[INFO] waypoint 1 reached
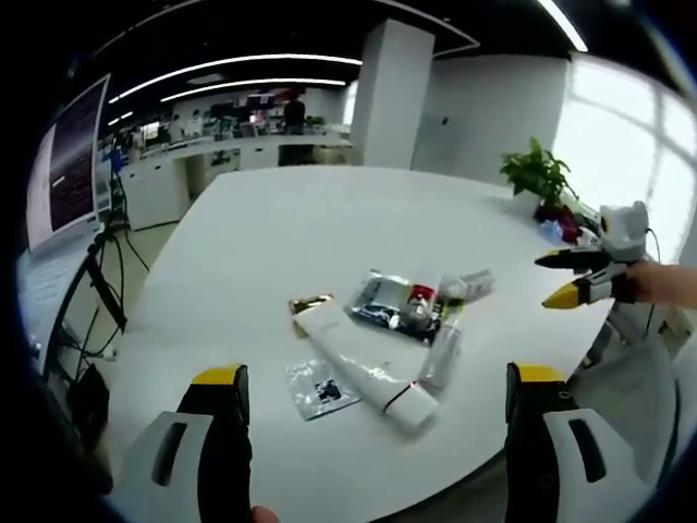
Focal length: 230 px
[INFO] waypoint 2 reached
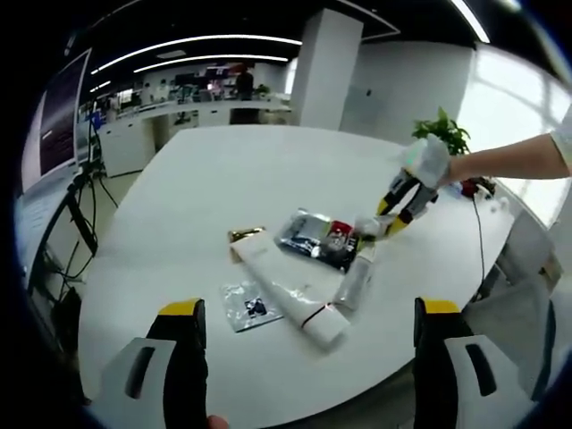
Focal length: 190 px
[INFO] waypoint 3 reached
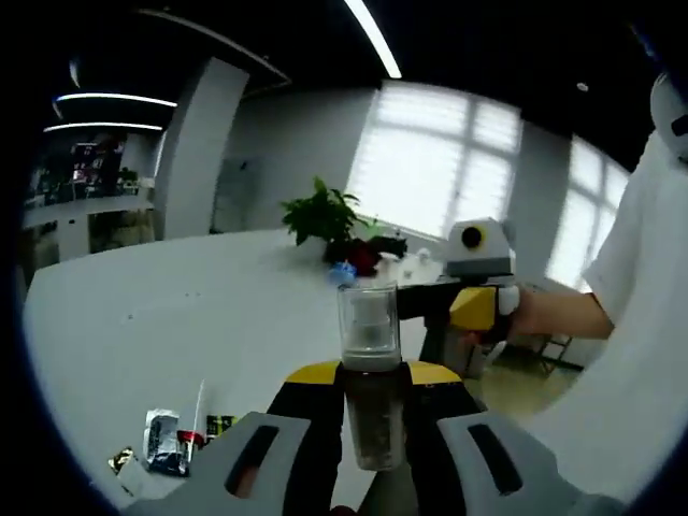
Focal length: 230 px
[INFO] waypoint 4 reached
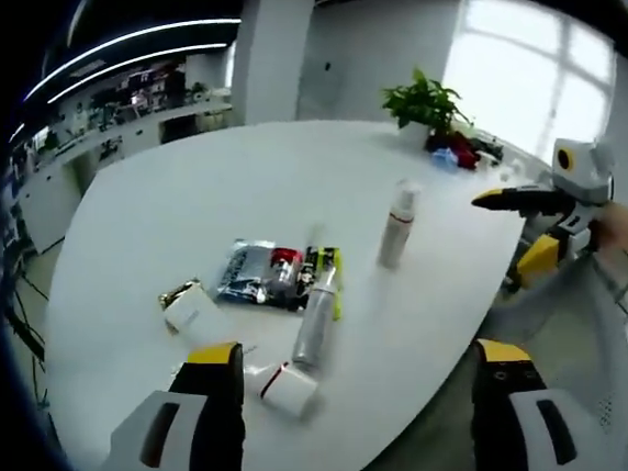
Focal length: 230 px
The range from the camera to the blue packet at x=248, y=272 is 11.4 inches.
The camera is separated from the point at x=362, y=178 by 22.4 inches.
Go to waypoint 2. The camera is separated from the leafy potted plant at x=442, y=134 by 29.3 inches.
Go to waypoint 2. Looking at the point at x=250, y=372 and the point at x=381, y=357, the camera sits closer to the point at x=250, y=372.
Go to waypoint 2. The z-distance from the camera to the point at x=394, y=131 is 93.5 inches.
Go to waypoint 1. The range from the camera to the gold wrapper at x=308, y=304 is 11.9 inches.
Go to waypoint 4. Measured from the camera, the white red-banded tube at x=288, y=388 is 6.2 inches away.
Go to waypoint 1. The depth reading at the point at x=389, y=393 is 7.4 inches.
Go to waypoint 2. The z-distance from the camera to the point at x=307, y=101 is 92.3 inches.
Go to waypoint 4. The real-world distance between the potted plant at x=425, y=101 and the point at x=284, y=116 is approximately 92.6 inches.
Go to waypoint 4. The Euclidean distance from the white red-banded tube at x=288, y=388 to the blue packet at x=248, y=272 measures 6.4 inches.
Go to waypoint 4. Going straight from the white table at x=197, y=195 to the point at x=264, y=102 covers 99.3 inches.
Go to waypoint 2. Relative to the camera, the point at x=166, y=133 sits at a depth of 87.3 inches.
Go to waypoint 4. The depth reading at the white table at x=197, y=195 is 17.7 inches.
